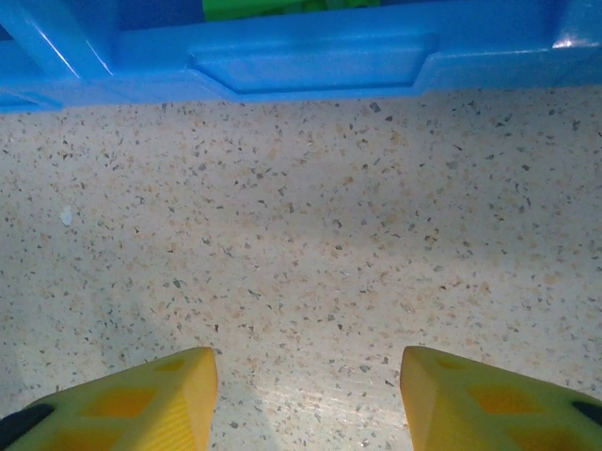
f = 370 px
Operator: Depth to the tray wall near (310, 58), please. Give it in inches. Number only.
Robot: 4.4
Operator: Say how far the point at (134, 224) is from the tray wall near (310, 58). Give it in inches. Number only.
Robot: 4.9
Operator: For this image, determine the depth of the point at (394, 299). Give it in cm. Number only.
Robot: 15.8
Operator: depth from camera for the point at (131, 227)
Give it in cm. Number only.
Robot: 18.5
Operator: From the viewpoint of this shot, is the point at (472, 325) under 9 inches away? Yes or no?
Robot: yes
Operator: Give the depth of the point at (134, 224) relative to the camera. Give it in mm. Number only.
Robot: 185
